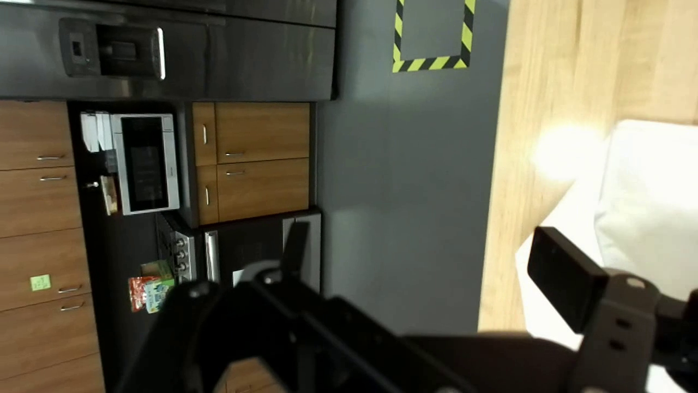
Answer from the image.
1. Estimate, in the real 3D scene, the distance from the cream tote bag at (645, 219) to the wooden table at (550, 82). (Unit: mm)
roughly 135 mm
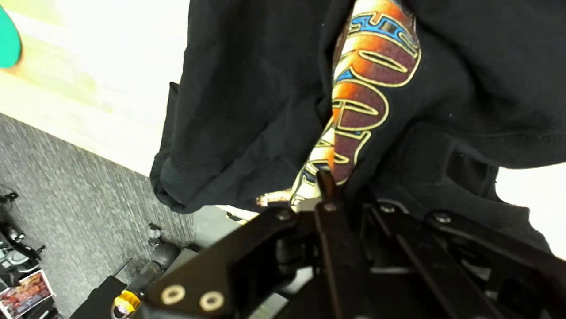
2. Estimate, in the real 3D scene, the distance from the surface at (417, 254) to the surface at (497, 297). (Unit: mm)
roughly 35 mm
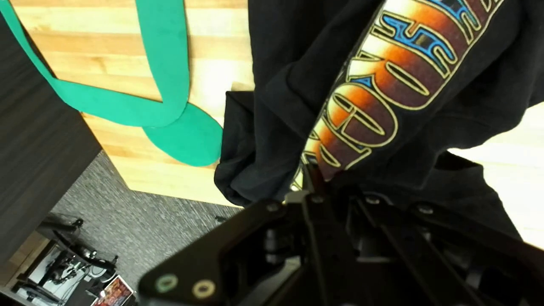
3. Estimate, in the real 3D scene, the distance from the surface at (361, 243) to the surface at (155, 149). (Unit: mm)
roughly 404 mm
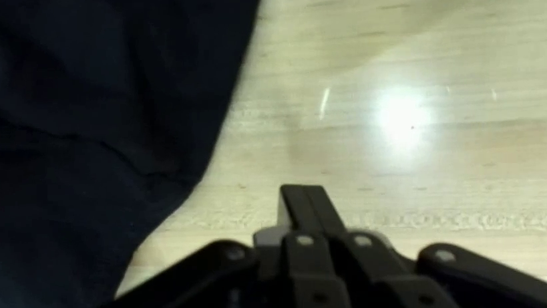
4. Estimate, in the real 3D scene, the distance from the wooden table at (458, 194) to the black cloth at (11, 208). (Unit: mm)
roughly 182 mm
